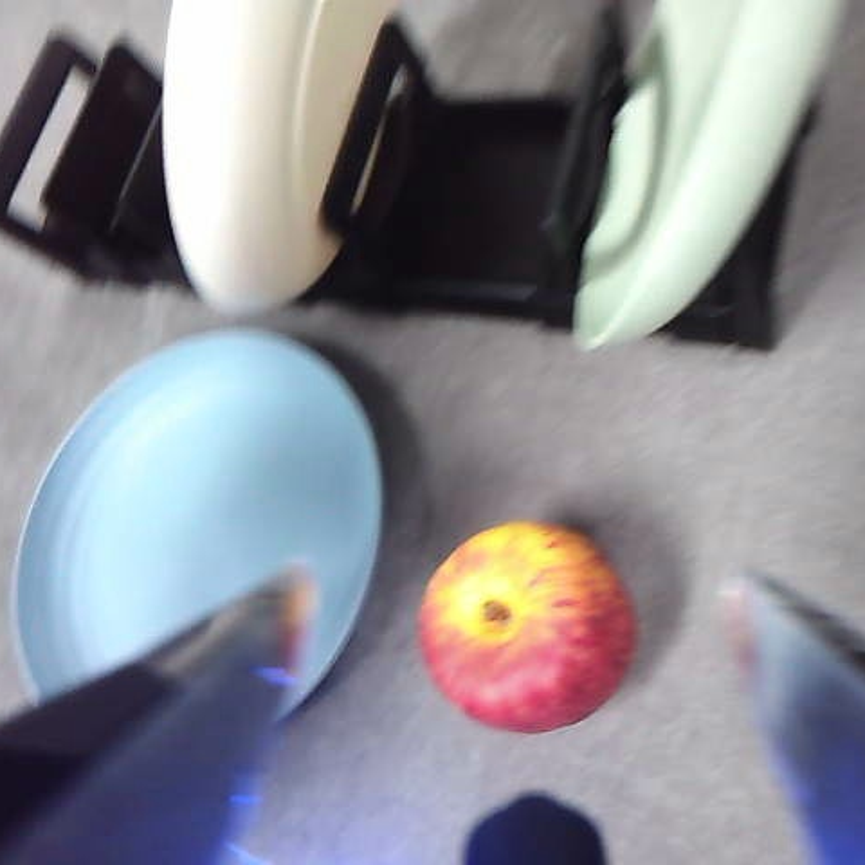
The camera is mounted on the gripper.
[INFO] width of the apple @ column 528, row 624 in scene: 7.1 centimetres
[INFO] the apple @ column 528, row 624 camera range: 25.6 centimetres
